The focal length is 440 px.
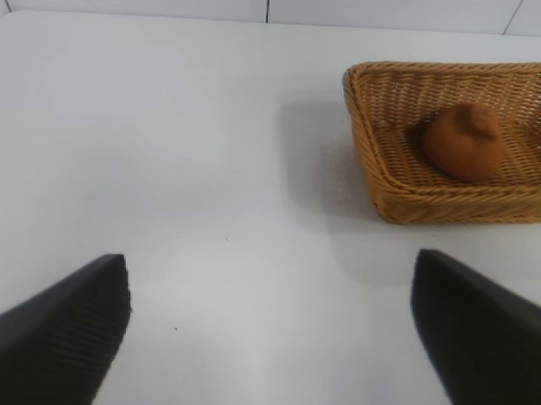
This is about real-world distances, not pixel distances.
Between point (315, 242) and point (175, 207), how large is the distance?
14.5 centimetres

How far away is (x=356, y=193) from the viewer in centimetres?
46.9

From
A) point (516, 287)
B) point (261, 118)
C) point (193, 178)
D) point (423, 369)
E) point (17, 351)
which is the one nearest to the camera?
point (17, 351)

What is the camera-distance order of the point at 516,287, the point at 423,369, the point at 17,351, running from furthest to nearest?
1. the point at 516,287
2. the point at 423,369
3. the point at 17,351

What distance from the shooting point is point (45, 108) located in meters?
0.524

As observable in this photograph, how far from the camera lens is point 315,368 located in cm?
34.0

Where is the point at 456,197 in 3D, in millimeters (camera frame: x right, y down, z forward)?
(149, 5, 361)

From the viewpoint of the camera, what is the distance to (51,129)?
0.501 metres

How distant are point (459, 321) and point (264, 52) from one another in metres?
0.592

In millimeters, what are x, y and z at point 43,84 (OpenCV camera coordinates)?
(-291, -133, 551)

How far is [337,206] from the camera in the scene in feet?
1.495

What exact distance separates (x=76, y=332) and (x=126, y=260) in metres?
0.028

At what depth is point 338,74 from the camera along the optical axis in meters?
0.616

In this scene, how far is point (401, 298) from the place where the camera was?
38.4 cm

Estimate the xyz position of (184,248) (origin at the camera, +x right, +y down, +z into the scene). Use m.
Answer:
(-0.085, 0.053, 0.406)

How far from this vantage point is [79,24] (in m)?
0.644

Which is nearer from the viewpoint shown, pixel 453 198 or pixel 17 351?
pixel 17 351

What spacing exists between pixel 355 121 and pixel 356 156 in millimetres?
82

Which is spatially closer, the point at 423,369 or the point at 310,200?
the point at 423,369

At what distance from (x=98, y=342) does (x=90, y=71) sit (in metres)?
0.555

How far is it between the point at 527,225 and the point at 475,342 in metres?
0.423

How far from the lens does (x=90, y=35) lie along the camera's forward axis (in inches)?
24.75
